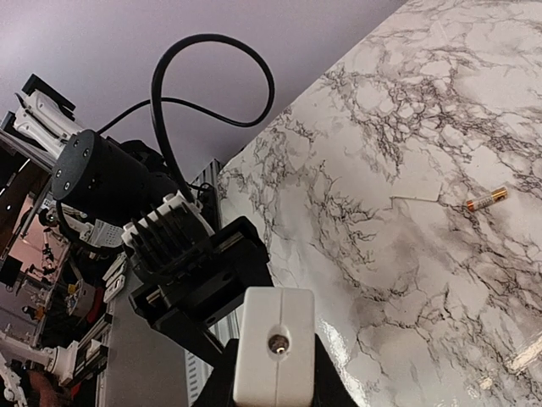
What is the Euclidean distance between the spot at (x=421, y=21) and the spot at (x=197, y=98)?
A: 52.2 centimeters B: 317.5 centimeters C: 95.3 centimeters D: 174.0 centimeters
A
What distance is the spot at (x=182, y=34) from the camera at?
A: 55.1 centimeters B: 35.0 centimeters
A
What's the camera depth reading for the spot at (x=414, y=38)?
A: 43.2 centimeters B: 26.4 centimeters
A
